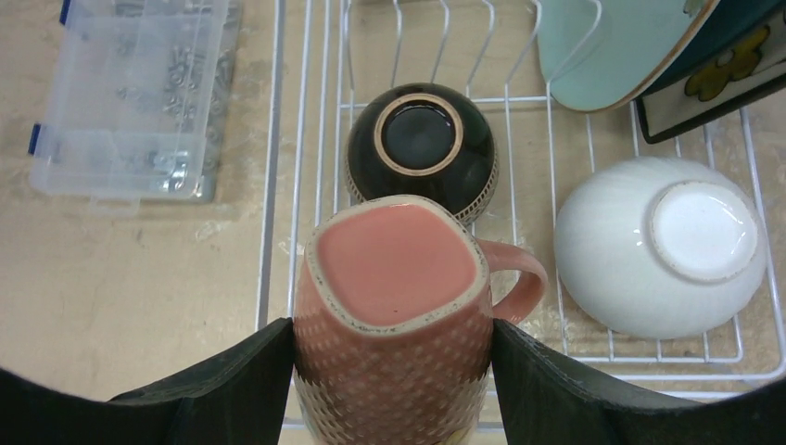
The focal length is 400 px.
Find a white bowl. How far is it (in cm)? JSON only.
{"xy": [662, 236], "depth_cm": 20.7}
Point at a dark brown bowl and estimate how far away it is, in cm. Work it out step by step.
Position in the image: (421, 152)
Opposite edges: (351, 132), (497, 164)
Apparent size = sqrt((497 - 351)**2 + (164 - 132)**2) = 149 px
Actual size ~ 9.7 cm
Distance = focal length * actual size / apparent size = 400 * 9.7 / 149 = 26.0 cm
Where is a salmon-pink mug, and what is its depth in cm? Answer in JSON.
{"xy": [394, 310], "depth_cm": 10.9}
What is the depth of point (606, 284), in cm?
22.4
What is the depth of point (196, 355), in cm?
32.0
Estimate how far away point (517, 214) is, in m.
0.31
